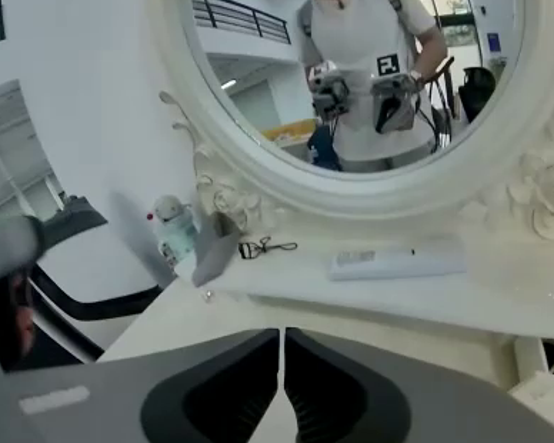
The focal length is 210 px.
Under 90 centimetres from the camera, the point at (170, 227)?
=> Yes.
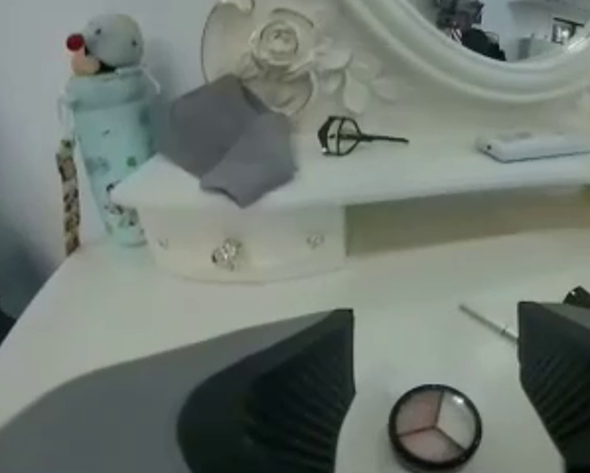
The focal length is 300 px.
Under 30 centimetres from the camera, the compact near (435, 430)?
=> Yes.
